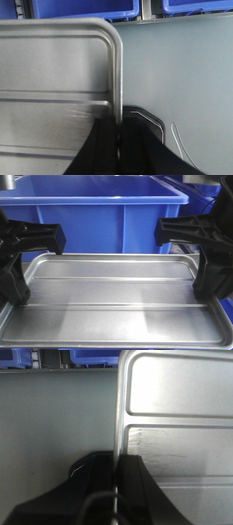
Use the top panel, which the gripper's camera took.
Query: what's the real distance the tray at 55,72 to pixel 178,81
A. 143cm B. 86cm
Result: B. 86cm
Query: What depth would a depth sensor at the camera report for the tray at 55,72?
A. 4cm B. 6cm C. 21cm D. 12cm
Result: D. 12cm
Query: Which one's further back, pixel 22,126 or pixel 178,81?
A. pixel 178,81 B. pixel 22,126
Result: A. pixel 178,81
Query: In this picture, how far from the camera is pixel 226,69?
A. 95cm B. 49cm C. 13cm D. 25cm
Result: A. 95cm
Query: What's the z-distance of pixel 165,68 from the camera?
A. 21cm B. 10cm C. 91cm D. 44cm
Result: C. 91cm
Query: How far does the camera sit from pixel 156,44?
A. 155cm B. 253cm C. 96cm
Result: C. 96cm
